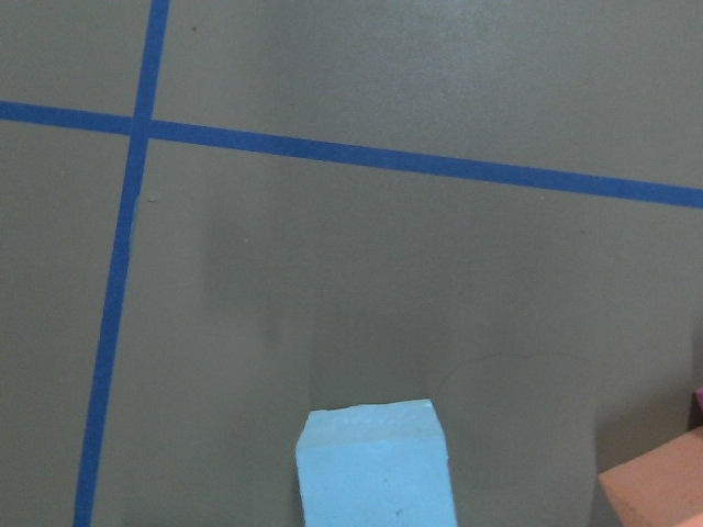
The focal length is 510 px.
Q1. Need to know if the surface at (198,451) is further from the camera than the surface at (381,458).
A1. yep

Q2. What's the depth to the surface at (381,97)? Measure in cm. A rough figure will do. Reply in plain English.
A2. The surface at (381,97) lies at roughly 27 cm from the camera.

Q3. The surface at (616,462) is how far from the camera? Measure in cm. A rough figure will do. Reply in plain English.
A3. The camera sees the surface at (616,462) at a depth of 26 cm.

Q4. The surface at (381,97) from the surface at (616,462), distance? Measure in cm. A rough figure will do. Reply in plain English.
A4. Straight-line distance, the surface at (381,97) to the surface at (616,462): 22 cm.

